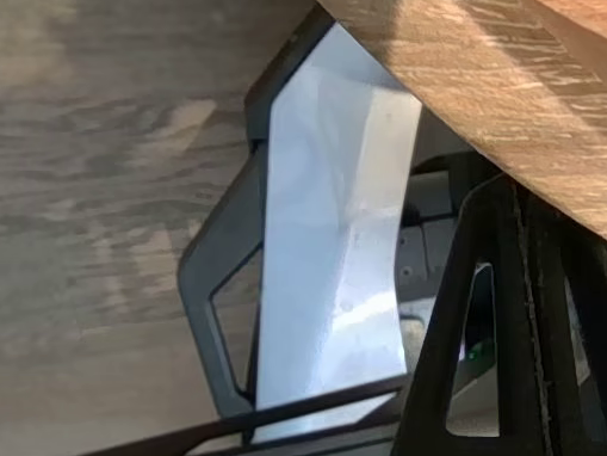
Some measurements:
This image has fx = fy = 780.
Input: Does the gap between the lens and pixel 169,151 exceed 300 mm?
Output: yes
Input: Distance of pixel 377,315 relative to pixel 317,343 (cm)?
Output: about 4.4 cm
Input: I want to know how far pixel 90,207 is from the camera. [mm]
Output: about 752 mm
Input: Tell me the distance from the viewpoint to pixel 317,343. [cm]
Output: about 52.2 cm
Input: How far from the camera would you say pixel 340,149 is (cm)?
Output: about 46.7 cm
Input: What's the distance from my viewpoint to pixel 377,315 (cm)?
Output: about 51.1 cm
